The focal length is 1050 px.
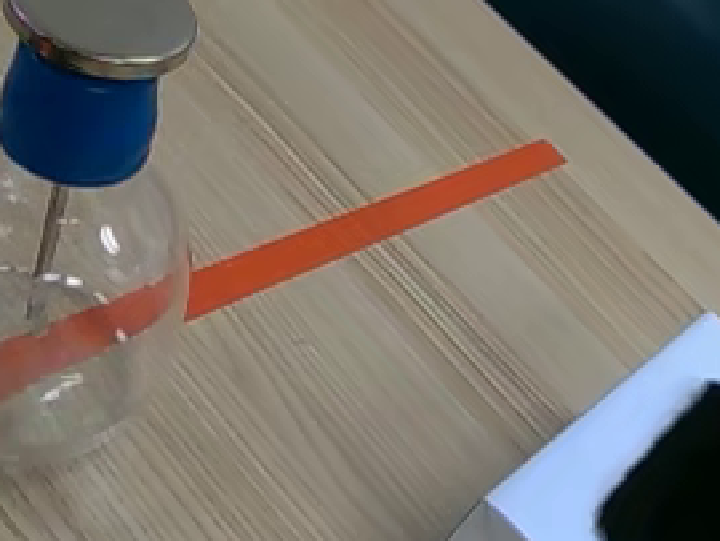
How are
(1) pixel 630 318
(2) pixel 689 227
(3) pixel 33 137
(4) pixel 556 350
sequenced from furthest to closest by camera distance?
(2) pixel 689 227, (1) pixel 630 318, (4) pixel 556 350, (3) pixel 33 137

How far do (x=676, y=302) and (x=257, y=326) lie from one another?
0.225m

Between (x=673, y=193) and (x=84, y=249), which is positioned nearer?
(x=84, y=249)

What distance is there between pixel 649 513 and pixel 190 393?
168 millimetres

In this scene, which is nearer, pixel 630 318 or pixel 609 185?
pixel 630 318

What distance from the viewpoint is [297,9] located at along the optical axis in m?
0.566

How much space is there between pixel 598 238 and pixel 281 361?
0.202 metres

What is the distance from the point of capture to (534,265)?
0.497 meters

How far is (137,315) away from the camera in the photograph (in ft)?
1.017

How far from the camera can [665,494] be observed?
32.3 centimetres

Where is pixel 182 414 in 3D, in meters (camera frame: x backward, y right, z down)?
(-0.378, -0.062, 0.051)

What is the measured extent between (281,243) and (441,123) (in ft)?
0.455

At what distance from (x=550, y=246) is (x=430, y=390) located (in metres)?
0.124

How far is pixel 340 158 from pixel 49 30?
25.6 cm

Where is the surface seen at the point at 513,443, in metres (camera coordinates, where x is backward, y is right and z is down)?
(-0.421, 0.063, 0.071)

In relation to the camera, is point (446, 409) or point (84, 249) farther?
point (446, 409)

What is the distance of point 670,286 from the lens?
1.721 feet

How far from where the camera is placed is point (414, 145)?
0.525m

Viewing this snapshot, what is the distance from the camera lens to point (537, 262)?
499 millimetres

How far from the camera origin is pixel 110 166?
280mm

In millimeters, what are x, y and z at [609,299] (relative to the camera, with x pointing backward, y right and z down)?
(-502, 122, 14)

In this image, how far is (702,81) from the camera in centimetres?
64.6

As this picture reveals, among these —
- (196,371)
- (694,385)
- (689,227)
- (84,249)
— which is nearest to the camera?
(84,249)
